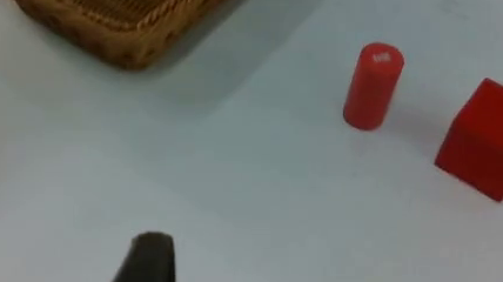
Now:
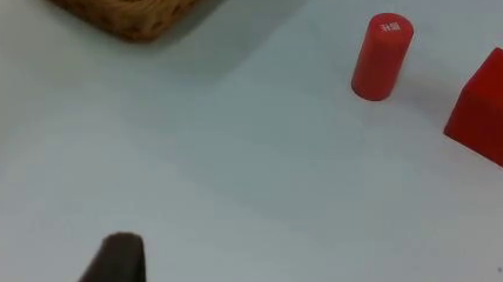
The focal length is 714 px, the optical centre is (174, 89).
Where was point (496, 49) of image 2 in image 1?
[485, 80]
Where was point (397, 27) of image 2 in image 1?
[388, 58]
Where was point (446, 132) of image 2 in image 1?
[436, 162]
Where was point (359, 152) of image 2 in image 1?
[350, 182]
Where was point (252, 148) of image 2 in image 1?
[244, 178]
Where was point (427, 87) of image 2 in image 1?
[418, 115]
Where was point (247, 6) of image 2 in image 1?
[240, 31]
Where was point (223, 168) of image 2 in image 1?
[216, 199]
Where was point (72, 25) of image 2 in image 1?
[65, 50]
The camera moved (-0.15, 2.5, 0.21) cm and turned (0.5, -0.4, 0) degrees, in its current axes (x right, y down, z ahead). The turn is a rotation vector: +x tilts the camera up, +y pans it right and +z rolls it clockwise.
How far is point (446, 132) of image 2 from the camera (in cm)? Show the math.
Match in image 1: (436, 162)
Lens distortion: small
Without the rotation = (436, 162) rotated by (-0.5, 0.4, 0) degrees = (442, 168)
Parallax in y = 168 - 132 = 36 px
Pixels from centre = 168 - 89 = 79 px
Depth = (focal length * move down - pixels from centre * move ahead) / parallax = (714 * 2.5 - 79 * 0.21) / 36 = (1785 - 16.59) / 36 = 1768.41 / 36 = 49.1 cm
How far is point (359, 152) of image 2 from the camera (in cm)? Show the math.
Match in image 1: (350, 182)
Lens distortion: small
Without the rotation = (350, 182) rotated by (-0.5, 0.4, 0) degrees = (356, 189)
Parallax in y = 189 - 152 = 37 px
Pixels from centre = 189 - 89 = 100 px
Depth = (focal length * move down - pixels from centre * move ahead) / parallax = (714 * 2.5 - 100 * 0.21) / 37 = (1785 - 21) / 37 = 1764 / 37 = 47.7 cm
